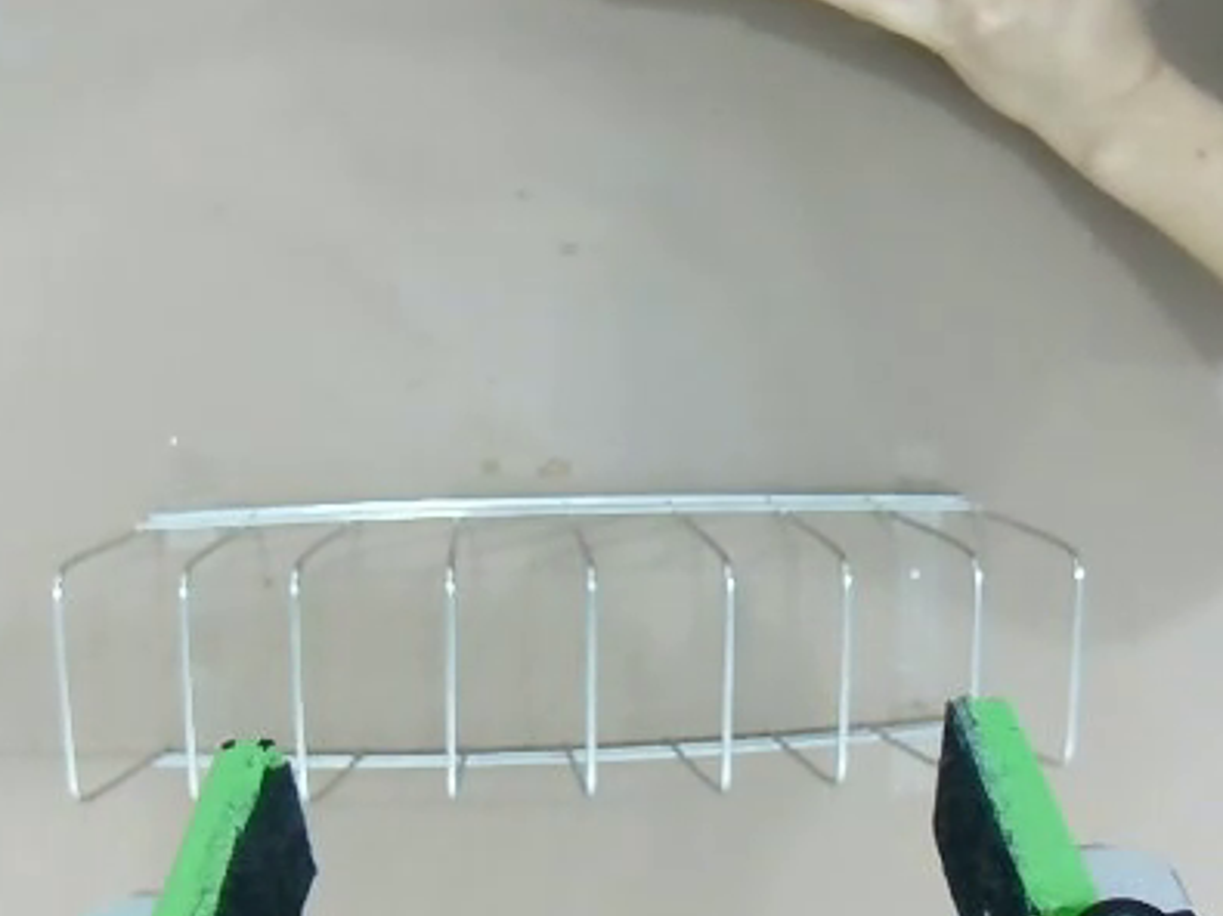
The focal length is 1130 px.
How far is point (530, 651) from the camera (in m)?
0.394
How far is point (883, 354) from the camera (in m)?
0.406
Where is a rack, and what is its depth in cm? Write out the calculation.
Location: (849, 540)
Edge pixels: (566, 496), (572, 771)
Apparent span = sqrt((572 - 566)^2 + (771 - 496)^2) = 275 px
True span ≈ 9.9 cm
Distance = focal length * true span / apparent span = 1130 * 9.9 / 275 = 40.7 cm
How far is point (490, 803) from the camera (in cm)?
39.4
